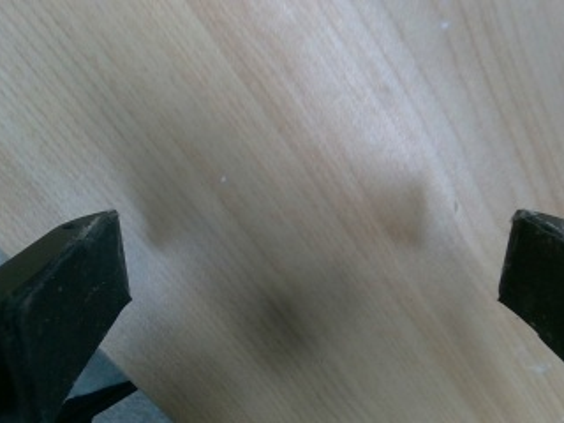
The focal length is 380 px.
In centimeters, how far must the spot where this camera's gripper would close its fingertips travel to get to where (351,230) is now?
1.0

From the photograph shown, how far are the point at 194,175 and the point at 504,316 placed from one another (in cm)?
11.1

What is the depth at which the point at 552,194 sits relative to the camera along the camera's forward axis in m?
0.117

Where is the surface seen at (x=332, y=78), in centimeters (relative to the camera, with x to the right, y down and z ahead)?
(1.4, -3.7, 10.5)

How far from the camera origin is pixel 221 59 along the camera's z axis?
102mm

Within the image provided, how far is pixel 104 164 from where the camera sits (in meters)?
0.105

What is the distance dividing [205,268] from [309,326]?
0.038 metres

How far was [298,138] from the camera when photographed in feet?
0.354

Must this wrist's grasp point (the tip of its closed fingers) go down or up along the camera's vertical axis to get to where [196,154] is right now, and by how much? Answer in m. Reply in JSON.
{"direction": "up", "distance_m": 0.024}

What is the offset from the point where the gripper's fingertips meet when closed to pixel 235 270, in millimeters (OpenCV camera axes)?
(-26, 9, 3)

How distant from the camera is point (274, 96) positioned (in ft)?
0.344

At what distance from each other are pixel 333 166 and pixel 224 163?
0.031 metres

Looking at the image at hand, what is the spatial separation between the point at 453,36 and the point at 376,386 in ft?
0.366

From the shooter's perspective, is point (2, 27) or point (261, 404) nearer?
point (2, 27)

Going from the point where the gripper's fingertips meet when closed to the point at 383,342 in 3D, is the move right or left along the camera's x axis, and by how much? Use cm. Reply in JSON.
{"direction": "right", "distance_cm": 2.2}

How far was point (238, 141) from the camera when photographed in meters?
0.107

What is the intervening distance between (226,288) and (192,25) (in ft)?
0.241

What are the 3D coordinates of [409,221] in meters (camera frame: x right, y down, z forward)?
(0.039, 0.003, 0.116)

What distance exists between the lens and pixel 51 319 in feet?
0.204

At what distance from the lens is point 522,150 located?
11.4cm

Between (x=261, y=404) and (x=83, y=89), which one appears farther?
(x=261, y=404)

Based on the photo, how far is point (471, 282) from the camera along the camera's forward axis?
0.122m

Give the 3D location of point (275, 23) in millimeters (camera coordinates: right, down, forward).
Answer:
(-2, -50, 101)

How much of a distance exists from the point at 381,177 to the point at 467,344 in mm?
66
